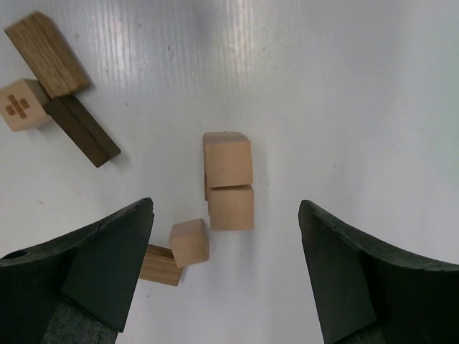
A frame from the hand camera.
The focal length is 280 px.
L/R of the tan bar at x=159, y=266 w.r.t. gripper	left
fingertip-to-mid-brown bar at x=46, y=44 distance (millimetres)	188
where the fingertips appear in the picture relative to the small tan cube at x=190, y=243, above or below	above
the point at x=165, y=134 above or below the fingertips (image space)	above
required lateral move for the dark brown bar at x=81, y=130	left
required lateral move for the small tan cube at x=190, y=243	left
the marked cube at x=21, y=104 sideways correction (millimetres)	153 left
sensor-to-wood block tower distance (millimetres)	185
